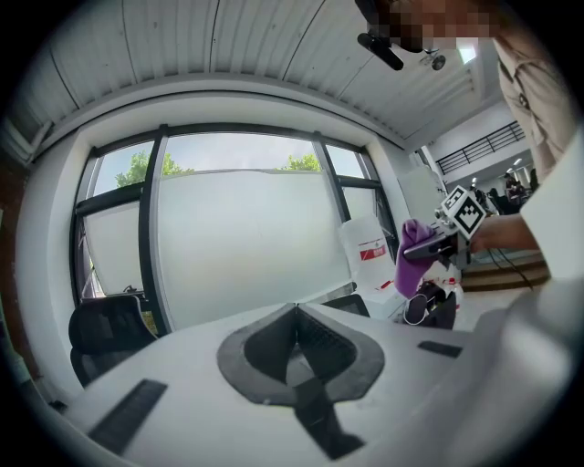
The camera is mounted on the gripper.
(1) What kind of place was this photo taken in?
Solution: It was taken indoors, in a bright room with white walls and large windows that looks like an office or workspace.
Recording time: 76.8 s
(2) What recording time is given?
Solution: The recording time given is 76.8 s.
(3) Report the depth value at the point near column 410, row 273. Use millimeters.
Solution: 256
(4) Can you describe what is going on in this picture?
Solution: A person on the right is holding a dark gripper with a black-and-white square marker on it, and the gripper has hold of something purple and soft-looking. In front is a white surface with black parts on it, and behind it are large dark-framed windows with their lower parts covered in white. A black chair stands on the left.
